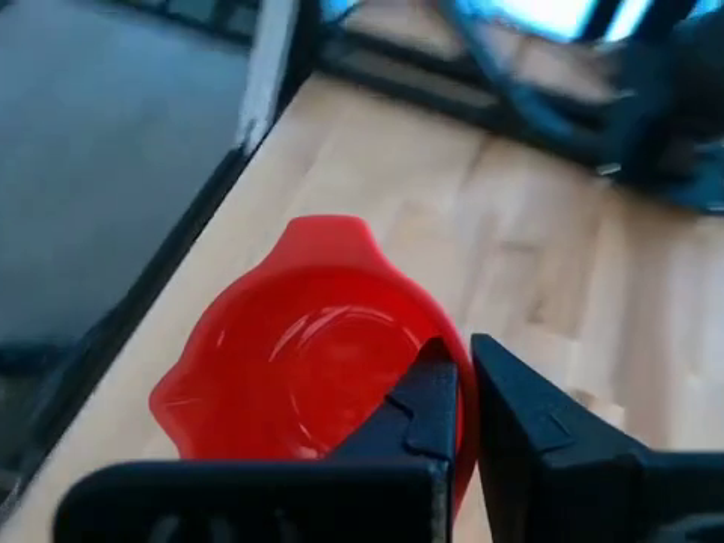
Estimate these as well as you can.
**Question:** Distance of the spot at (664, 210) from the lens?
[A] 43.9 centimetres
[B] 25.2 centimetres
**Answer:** [A]

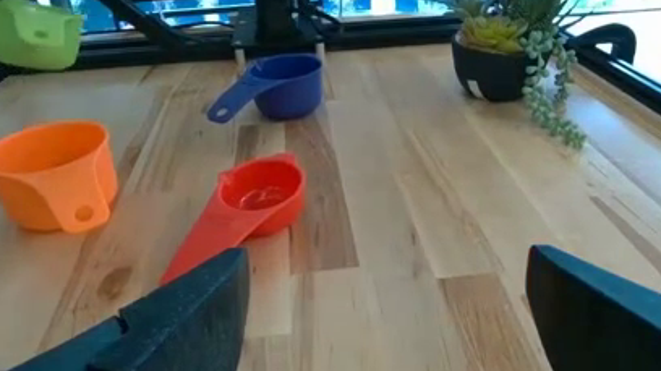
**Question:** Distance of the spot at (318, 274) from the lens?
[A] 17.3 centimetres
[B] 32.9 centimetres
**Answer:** [B]

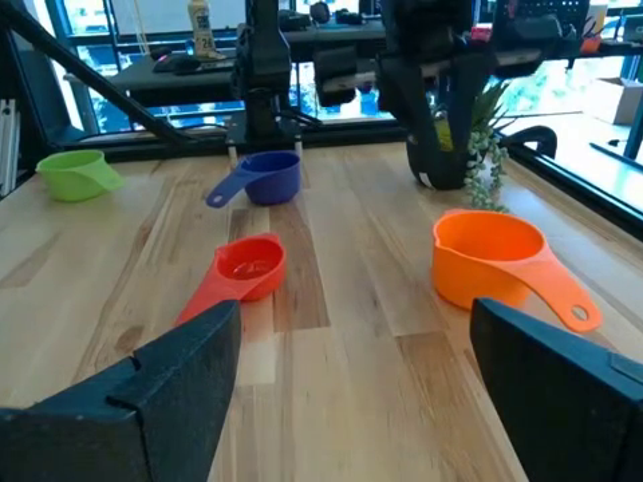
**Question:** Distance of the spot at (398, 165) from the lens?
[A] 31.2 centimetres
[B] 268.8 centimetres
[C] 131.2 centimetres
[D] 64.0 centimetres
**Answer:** [D]

